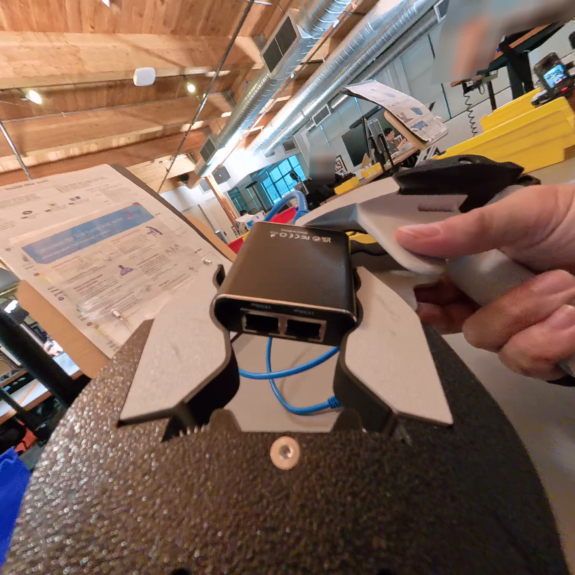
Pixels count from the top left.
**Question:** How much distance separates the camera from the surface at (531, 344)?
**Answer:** 10.9 cm.

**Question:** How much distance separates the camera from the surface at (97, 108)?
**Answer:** 359.8 cm.

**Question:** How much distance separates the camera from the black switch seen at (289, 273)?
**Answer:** 9.9 cm.

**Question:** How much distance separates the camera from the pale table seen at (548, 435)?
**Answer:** 14.4 cm.

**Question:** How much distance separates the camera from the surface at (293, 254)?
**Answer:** 10.9 cm.

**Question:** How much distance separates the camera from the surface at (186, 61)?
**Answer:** 321.6 cm.

